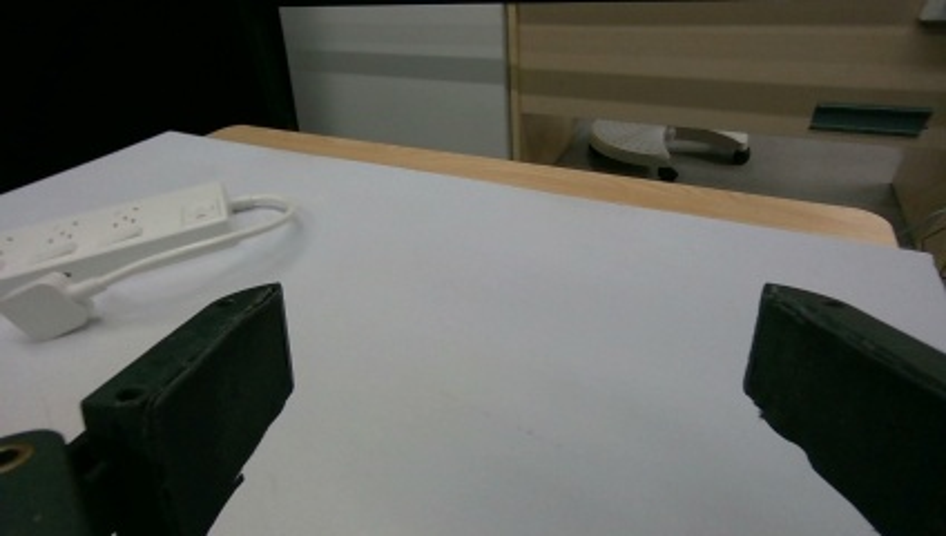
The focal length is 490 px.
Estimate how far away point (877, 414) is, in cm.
6.6
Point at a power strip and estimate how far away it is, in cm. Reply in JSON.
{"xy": [92, 242], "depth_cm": 36.1}
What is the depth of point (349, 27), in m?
1.535
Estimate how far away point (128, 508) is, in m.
0.061
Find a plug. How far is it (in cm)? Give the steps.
Location: (43, 307)
Edge pixels: (32, 281), (59, 335)
Span in pixels = sqrt((59 - 32)^2 + (335 - 281)^2) = 60 px
True span ≈ 3.8 cm
Depth = focal length * true span / span in pixels = 490 * 3.8 / 60 = 31.0 cm
